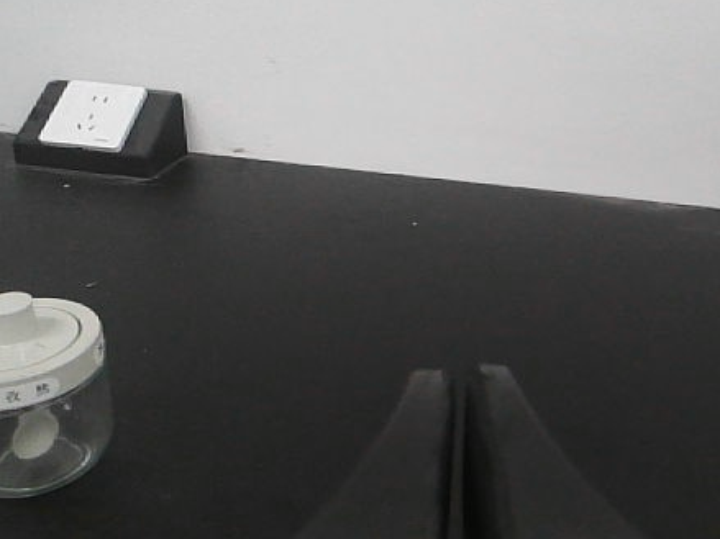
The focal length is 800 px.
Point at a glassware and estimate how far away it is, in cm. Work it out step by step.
Location: (20, 394)
Endpoints: (24, 294), (24, 497)
Span in the image = 497 - 294 = 203 px
Actual span ≈ 10.4 cm
Depth = focal length · actual span / span in the image = 800 · 10.4 / 203 = 41.0 cm
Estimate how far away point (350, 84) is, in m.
0.855
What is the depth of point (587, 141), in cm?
85.4
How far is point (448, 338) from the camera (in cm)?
59.1
